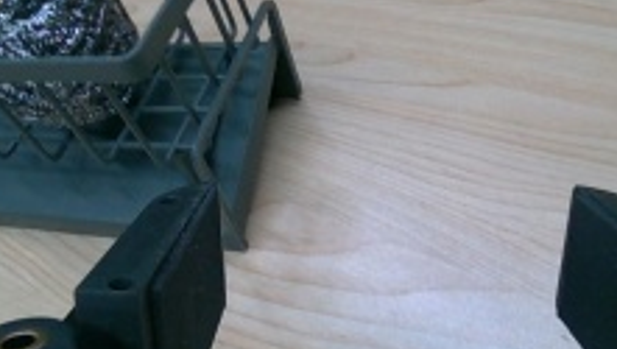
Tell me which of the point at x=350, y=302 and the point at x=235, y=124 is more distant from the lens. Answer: The point at x=235, y=124
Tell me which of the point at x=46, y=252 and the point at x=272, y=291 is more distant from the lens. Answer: The point at x=46, y=252
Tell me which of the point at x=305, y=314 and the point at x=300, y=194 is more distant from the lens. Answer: The point at x=300, y=194
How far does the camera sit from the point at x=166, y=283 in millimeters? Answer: 75 millimetres
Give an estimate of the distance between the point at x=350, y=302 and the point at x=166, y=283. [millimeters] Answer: 162 millimetres
